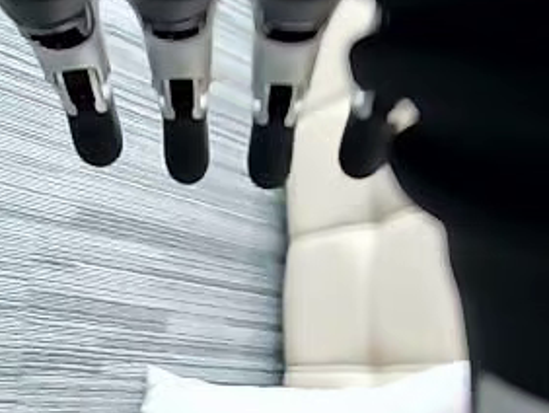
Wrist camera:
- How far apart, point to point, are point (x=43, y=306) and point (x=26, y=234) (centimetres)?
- distance from point (x=43, y=306) to point (x=26, y=234) is roughly 8.2 centimetres
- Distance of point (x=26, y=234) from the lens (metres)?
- In camera coordinates, point (x=26, y=234) has a depth of 0.673 metres.
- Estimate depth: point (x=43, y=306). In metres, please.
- From the viewpoint of this photo, point (x=43, y=306) is 0.670 metres away.
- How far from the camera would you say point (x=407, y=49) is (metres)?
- The distance from the camera to point (x=407, y=49) is 0.062 metres.
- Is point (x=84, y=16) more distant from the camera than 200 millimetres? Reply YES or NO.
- NO
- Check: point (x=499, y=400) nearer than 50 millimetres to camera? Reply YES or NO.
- NO
